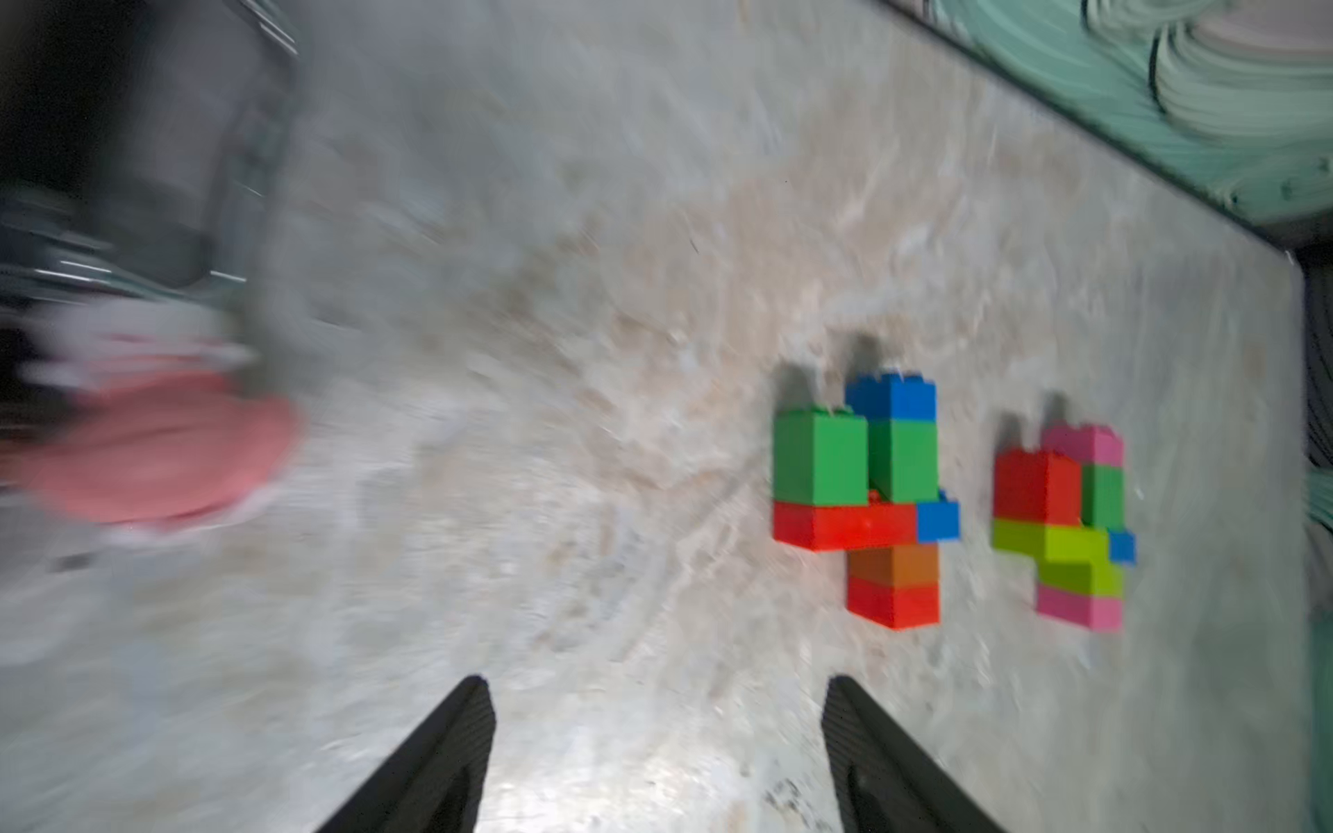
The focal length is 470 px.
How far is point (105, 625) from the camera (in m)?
0.147
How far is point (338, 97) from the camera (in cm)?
17.7
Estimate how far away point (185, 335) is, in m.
0.136
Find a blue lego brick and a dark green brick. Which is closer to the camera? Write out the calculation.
Blue lego brick: pixel (882, 397), depth ≈ 23.9 cm
Dark green brick: pixel (1104, 478), depth ≈ 30.0 cm
Depths: 23.9 < 30.0
Answer: blue lego brick
